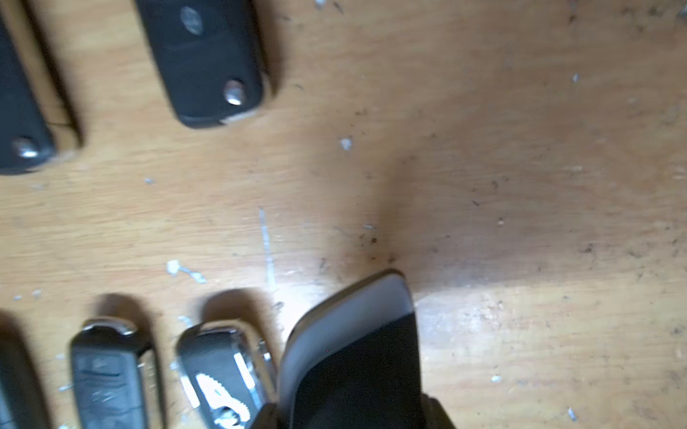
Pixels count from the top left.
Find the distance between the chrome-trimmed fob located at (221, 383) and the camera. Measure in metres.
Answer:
roughly 0.122 m
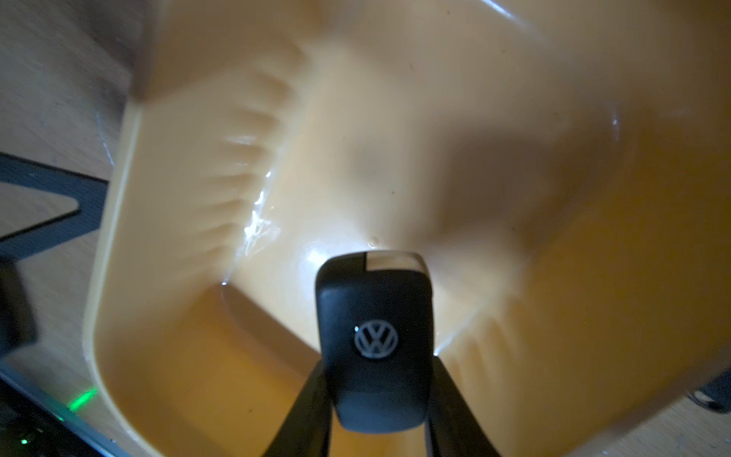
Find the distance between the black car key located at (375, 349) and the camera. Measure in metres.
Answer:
roughly 0.070 m
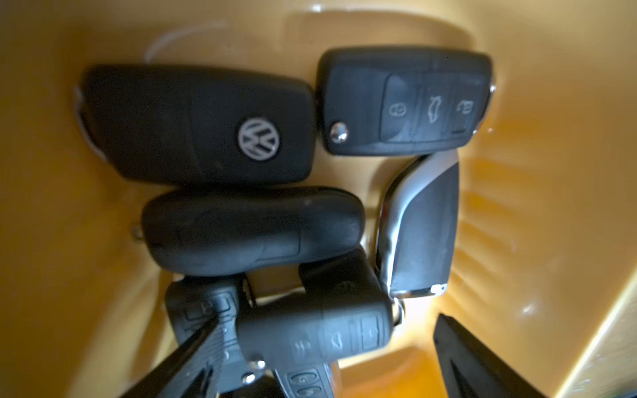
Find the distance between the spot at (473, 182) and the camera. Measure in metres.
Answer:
roughly 0.111 m
